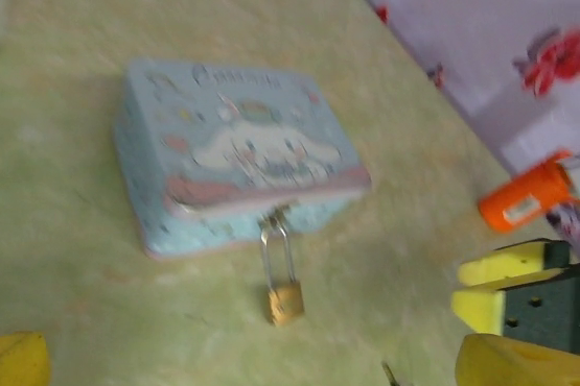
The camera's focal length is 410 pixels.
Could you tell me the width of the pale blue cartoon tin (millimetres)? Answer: 181 mm
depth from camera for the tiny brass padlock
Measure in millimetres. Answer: 301 mm
